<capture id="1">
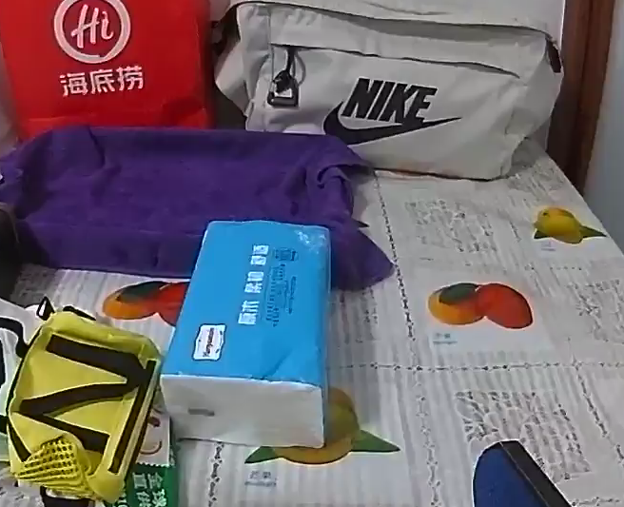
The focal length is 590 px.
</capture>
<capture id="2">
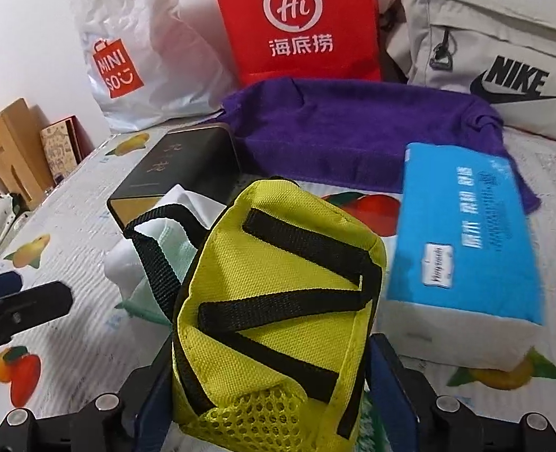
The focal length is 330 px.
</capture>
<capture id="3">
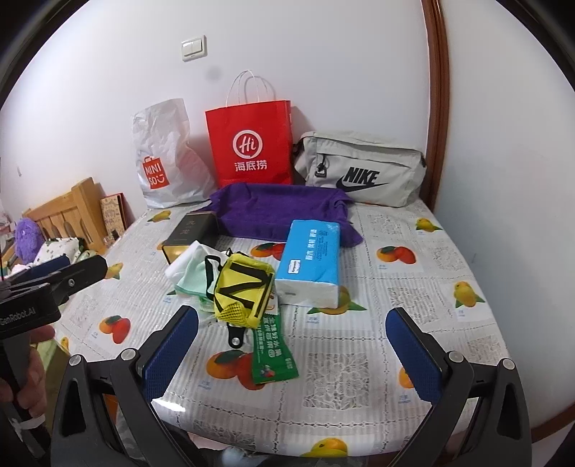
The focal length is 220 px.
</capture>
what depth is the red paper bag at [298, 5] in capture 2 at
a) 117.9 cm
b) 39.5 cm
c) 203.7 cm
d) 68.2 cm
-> b
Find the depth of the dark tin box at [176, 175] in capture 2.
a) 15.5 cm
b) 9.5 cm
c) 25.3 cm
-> c
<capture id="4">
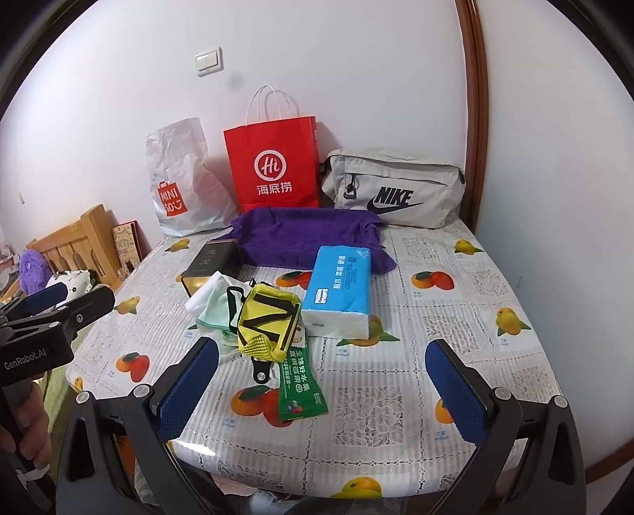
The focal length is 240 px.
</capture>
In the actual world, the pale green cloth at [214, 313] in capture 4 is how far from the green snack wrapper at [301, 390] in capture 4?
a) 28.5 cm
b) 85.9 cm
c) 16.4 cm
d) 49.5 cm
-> c
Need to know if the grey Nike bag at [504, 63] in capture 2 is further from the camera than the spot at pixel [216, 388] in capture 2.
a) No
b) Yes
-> b
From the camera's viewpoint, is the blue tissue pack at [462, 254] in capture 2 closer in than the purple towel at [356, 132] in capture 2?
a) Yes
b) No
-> a
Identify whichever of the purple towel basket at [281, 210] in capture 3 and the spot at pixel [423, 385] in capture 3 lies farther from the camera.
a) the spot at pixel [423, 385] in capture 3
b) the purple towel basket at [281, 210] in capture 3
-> b
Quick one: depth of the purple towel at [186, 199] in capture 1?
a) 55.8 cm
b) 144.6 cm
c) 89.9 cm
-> a
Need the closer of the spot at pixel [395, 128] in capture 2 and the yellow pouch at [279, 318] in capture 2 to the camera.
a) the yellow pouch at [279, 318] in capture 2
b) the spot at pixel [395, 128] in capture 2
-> a
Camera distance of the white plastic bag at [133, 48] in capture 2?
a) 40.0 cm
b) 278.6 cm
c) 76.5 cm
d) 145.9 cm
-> a
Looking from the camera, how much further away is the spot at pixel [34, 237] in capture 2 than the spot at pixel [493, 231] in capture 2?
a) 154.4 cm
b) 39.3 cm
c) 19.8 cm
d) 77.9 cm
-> c
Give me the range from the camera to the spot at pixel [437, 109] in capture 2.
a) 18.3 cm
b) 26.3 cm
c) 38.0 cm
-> c
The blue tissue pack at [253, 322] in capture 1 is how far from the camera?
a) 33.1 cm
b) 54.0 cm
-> a
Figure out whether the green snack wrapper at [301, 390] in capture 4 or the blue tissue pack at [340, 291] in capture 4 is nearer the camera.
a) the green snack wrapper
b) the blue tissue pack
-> a
